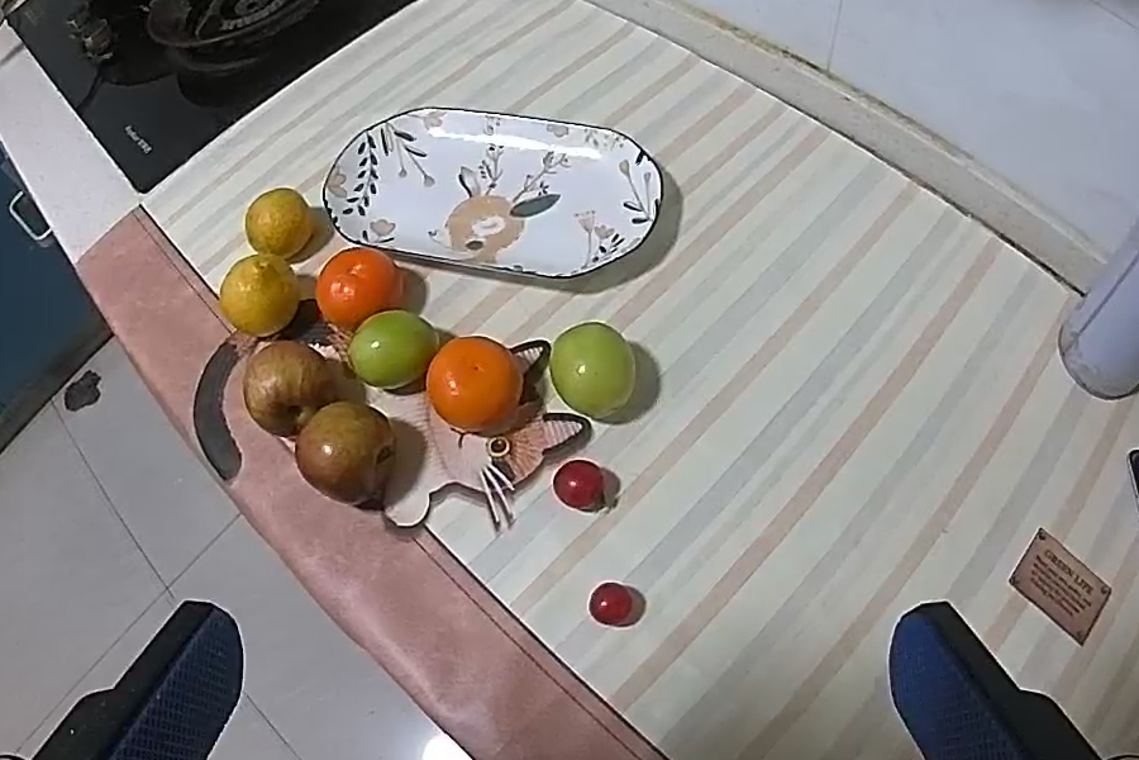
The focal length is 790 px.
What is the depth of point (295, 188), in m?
0.662
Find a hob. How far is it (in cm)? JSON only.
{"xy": [218, 19], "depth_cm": 74.9}
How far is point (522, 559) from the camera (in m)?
0.490
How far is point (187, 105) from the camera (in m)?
0.739
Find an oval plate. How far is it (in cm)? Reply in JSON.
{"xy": [503, 209], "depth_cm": 61.8}
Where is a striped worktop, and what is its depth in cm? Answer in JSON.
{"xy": [825, 336], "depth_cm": 54.8}
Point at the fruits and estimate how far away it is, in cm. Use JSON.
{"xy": [387, 350], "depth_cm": 52.2}
